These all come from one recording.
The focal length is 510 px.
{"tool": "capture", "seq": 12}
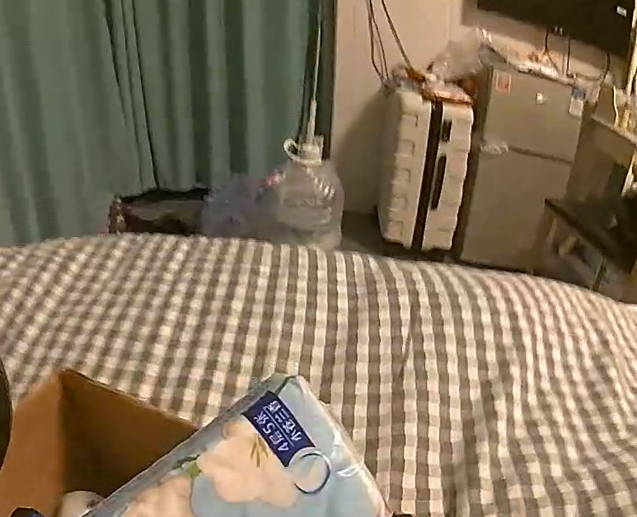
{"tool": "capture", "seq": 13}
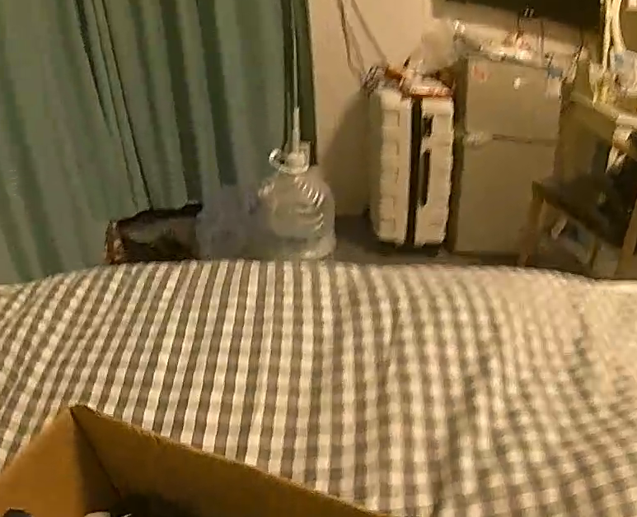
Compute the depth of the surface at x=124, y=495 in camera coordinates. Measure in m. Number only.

0.30

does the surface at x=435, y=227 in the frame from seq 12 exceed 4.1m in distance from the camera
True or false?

False.

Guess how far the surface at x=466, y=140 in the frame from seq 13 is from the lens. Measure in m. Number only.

1.80

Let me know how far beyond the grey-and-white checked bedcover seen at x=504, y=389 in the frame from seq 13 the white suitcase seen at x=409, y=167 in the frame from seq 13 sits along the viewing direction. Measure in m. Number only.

1.45

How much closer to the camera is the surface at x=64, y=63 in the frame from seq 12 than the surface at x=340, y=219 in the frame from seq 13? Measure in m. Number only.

0.66

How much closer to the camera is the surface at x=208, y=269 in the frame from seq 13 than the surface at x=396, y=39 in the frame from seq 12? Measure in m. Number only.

1.42

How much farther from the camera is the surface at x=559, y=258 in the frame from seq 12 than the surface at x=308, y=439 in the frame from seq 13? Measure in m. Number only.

1.37

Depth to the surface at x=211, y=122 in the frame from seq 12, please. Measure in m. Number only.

2.19

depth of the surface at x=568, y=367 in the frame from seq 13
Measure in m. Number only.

0.42

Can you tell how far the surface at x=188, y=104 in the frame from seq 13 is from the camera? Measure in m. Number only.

2.17

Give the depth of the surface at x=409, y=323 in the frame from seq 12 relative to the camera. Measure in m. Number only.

0.45

